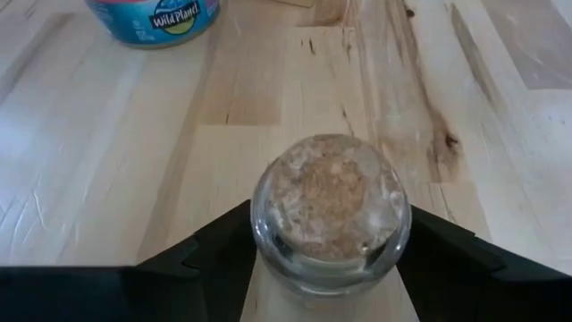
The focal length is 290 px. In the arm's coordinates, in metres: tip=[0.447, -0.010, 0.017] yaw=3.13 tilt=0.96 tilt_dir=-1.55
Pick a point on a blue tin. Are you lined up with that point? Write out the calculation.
Blue tin: pixel (154, 19)
Spot straight below the gripper: (315, 214)
Offset right in the picture ≈ -0.087 m
Offset up in the picture ≈ 0.116 m
Picture right, in the arm's axes = (cos(yaw), sin(yaw)) = (cos(3.13), sin(3.13)) = (-1.000, 0.012)
Picture up, in the arm's axes = (-sin(yaw), cos(yaw)) = (-0.012, -1.000)
Move = offset right × picture right + offset up × picture up = -0.087 × (-1.000, 0.012) + 0.116 × (-0.012, -1.000) = (0.086, -0.117) m
Goal = tip + move = (0.447, -0.010) + (0.086, -0.117) = (0.533, -0.127) m
Length of the move = √(0.086² + (-0.117)²) = 0.145 m
Lined up (within 0.02 m)? 0.145 ≥ 0.02, so no
